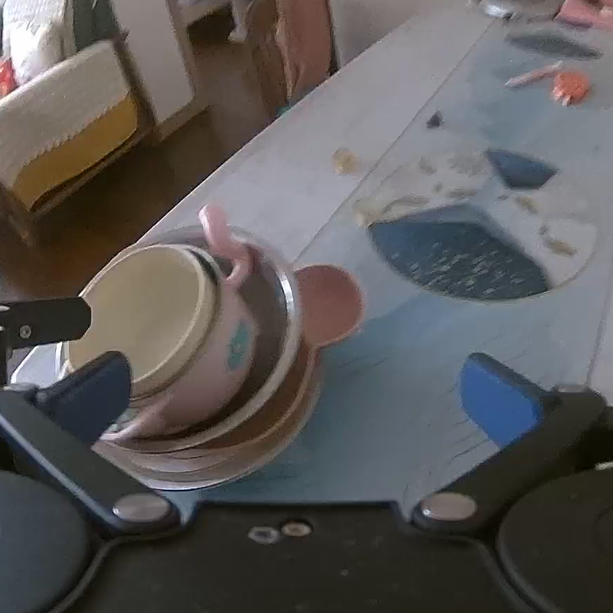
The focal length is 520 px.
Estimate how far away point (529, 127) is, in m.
0.620
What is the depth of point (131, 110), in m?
2.093
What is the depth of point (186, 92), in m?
2.506
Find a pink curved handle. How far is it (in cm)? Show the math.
Location: (213, 222)
Edges: (207, 204), (245, 280)
Span in pixels = √((245 − 207)² + (280 − 204)²) = 85 px
Actual span ≈ 6.1 cm
Distance from the camera = focal length × actual span / span in pixels = 520 × 6.1 / 85 = 37.3 cm
